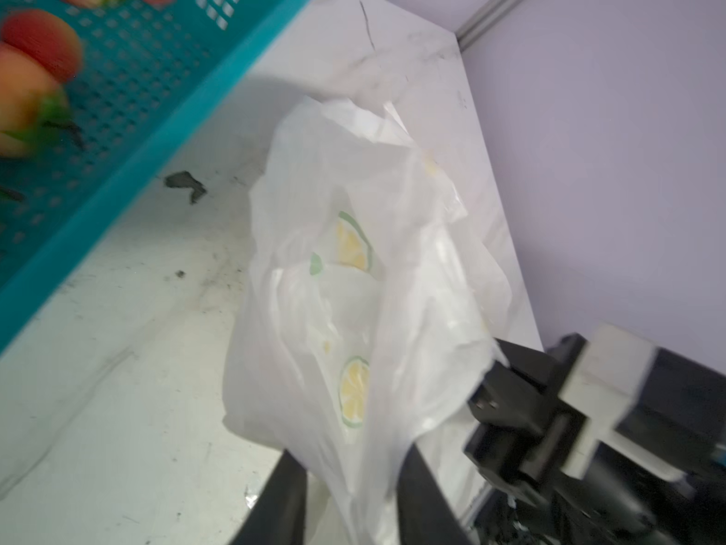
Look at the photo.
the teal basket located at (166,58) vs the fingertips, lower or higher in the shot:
Higher
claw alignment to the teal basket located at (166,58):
Left 16 cm, up 12 cm
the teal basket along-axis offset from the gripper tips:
26 cm
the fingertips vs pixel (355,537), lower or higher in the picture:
Higher
